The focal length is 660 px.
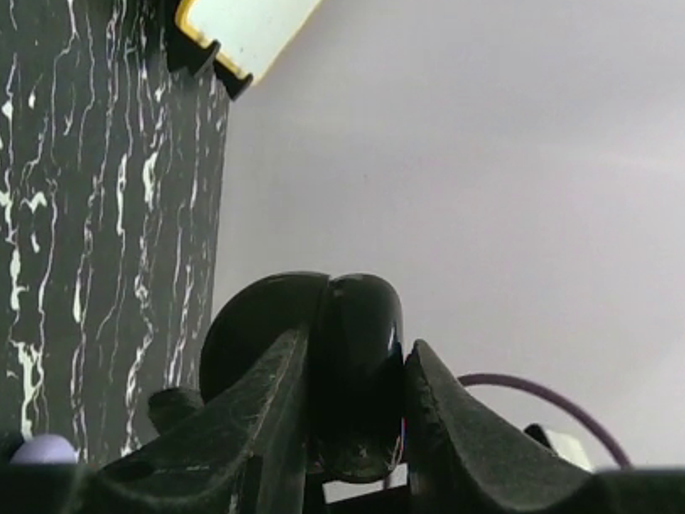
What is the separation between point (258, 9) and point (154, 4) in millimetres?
105

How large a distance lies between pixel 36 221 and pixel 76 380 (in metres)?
0.112

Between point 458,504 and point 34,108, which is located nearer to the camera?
point 458,504

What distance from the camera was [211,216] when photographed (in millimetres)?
686

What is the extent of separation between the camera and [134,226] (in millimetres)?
462

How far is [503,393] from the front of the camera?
2.491 feet

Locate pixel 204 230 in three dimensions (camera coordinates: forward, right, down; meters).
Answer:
(0.667, -0.137, -0.027)

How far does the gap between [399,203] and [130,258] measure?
366 mm

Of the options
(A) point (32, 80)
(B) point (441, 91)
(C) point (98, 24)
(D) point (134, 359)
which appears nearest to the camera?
(A) point (32, 80)

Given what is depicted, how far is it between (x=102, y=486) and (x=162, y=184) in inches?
19.69

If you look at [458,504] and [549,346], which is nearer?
[458,504]

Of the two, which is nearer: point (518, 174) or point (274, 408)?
point (274, 408)

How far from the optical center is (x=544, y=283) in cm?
74.9

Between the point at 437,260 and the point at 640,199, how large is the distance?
0.239 metres

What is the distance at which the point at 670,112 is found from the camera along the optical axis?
0.730 metres

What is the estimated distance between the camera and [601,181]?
29.08 inches

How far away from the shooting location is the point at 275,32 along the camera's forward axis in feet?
2.051

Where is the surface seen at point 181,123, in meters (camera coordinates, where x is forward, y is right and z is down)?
(0.549, -0.132, -0.109)

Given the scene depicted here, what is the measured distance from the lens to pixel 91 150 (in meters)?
0.382

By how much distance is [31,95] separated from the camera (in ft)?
1.007

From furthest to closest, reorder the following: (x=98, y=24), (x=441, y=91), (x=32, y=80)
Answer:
(x=441, y=91) → (x=98, y=24) → (x=32, y=80)

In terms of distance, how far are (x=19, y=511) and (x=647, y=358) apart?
2.652 feet

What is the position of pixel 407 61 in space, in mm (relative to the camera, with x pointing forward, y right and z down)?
(744, 73, -220)
